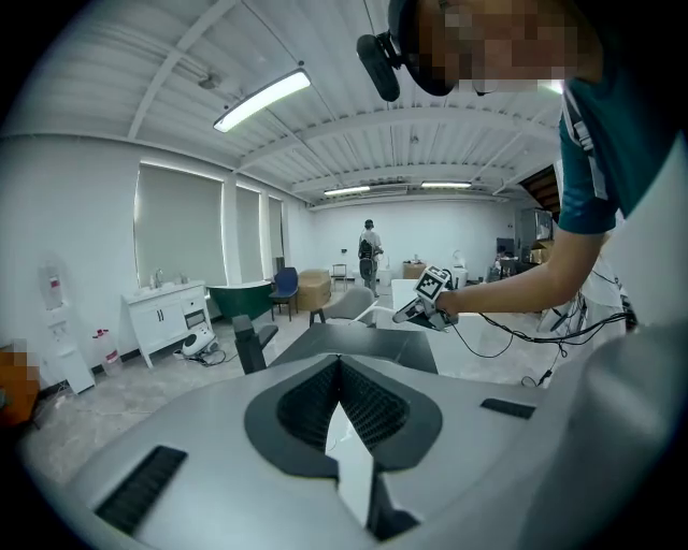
From where the picture was taken, point 316,288 is about 2.90 m away.
From where the picture was taken, point 295,201 is about 4.58 m away.
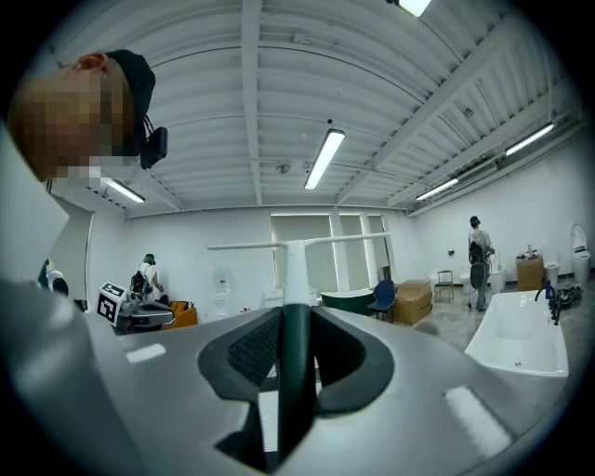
From where the picture was taken, point 197,212 is about 3.02 m away.
From where the picture was taken, point 352,178 is about 2.70 m away.
